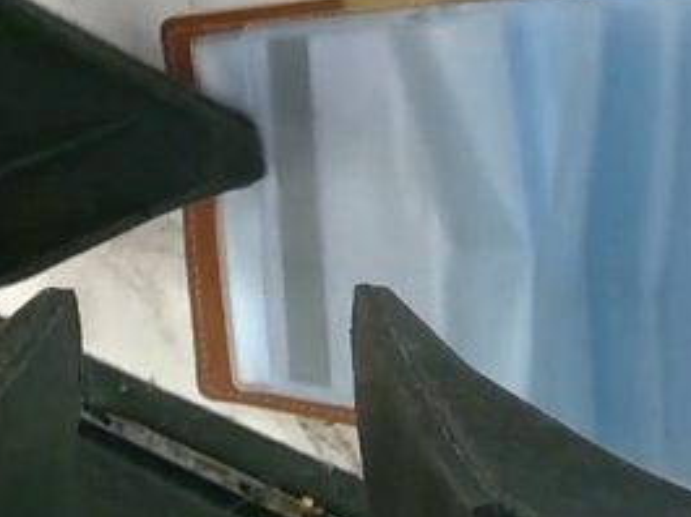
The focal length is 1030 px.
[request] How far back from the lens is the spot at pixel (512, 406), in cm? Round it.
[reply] Roughly 10 centimetres from the viewpoint.
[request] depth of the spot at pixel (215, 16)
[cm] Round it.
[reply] About 25 centimetres from the camera.
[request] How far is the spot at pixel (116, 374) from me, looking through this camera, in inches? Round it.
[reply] It's about 13 inches away.
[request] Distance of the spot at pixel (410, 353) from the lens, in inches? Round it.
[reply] Depth: 4 inches.
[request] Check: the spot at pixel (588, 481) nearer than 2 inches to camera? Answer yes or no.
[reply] No
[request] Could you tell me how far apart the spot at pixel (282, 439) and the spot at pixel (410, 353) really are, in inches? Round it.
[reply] Looks like 7 inches.
